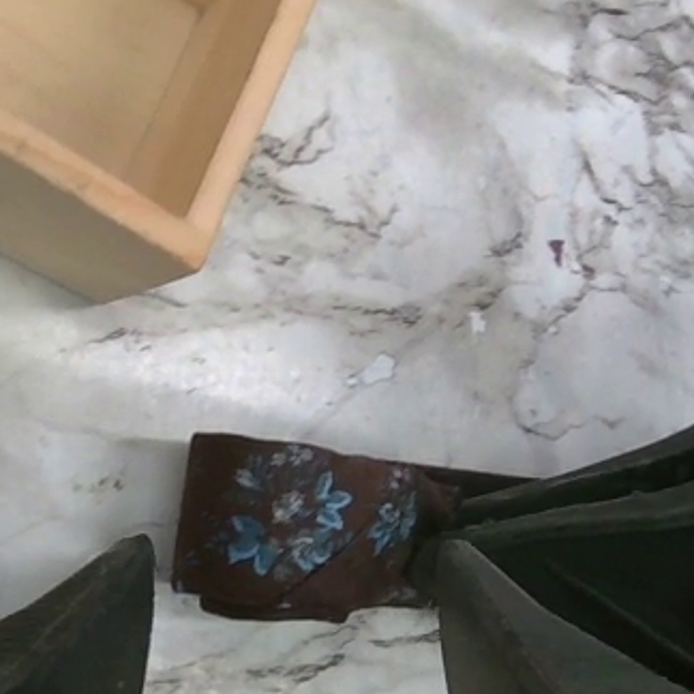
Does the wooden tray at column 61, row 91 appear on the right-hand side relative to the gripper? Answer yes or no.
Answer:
No.
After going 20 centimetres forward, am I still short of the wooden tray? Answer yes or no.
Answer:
No.
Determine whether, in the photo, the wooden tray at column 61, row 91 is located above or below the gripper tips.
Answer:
Above.
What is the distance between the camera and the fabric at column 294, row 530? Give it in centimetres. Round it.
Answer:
18 centimetres.
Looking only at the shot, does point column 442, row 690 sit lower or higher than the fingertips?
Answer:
Lower.
